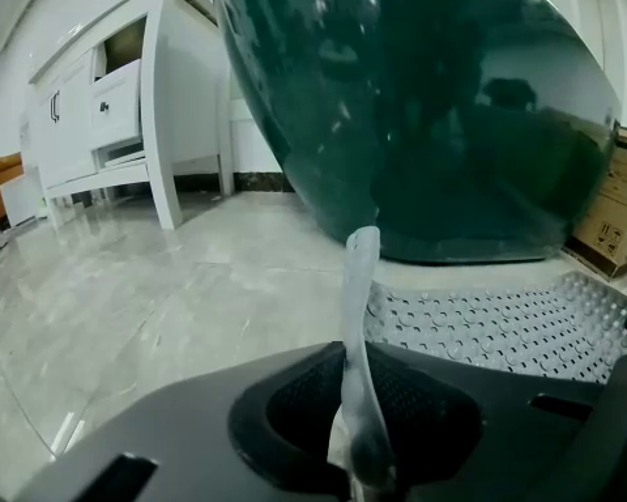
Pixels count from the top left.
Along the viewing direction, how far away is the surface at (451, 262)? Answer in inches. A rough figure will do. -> About 14 inches
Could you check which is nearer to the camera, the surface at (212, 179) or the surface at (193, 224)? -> The surface at (193, 224)
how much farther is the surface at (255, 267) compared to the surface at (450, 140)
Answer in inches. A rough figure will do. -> About 7 inches
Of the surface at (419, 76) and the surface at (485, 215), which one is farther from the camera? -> The surface at (485, 215)
